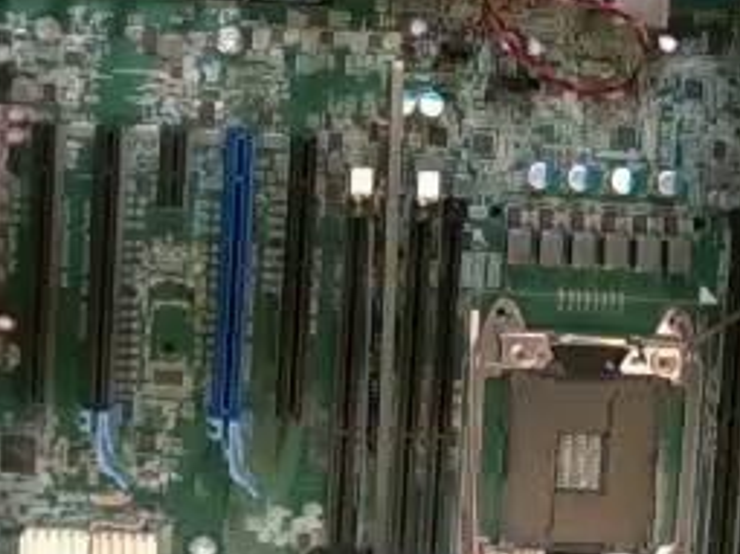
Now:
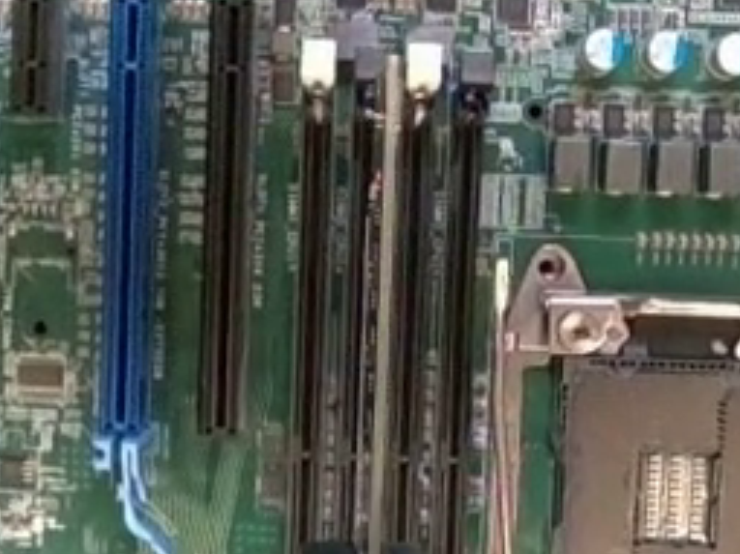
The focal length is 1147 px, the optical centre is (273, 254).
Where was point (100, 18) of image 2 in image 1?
[214, 144]
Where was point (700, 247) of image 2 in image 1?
[598, 301]
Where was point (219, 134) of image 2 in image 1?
[294, 223]
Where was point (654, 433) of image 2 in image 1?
[567, 420]
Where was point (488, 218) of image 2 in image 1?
[465, 280]
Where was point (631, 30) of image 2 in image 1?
[557, 162]
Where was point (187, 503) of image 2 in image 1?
[264, 463]
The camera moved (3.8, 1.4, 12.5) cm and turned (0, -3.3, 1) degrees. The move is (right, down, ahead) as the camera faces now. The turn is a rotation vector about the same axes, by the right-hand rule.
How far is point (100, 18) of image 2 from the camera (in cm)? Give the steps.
In image 1: (214, 144)
Lens distortion: small
With the camera's turn undone = (214, 144) rotated by (0, 3.3, -1) degrees = (278, 145)
Parallax in x = 278 - 100 = 178 px
Pixels from centre = 278 - 273 = 5 px
Depth = (focal length * move right - pixels from centre * move ahead) / parallax = (1147 * 3.8 - 5 * 12.5) / 178 = (4358.6 - 62.5) / 178 = 4296.1 / 178 = 24.1 cm
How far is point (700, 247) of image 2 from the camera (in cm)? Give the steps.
In image 1: (598, 301)
Lens distortion: small
With the camera's turn undone = (598, 301) rotated by (0, 3.3, -1) degrees = (671, 295)
Parallax in y = 295 - 247 = 48 px
Pixels from centre = 295 - 254 = 41 px
Depth = (focal length * move down - pixels from centre * move ahead) / parallax = (1147 * 1.4 - 41 * 12.5) / 48 = (1605.8 - 512.5) / 48 = 1093.3 / 48 = 22.8 cm
